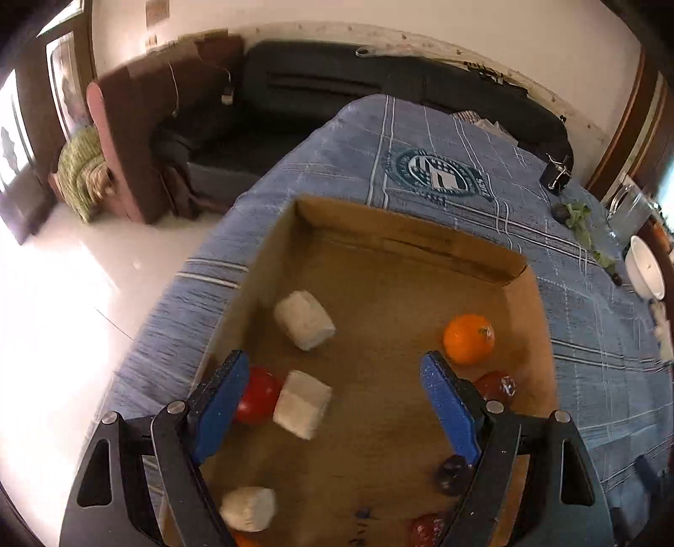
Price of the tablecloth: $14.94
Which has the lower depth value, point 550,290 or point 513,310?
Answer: Point 513,310, by the look of it.
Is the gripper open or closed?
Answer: The gripper is open.
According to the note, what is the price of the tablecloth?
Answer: $14.94
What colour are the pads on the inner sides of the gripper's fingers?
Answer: Blue
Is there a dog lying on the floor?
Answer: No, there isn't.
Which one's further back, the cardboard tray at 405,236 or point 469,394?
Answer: The cardboard tray at 405,236 is deeper.
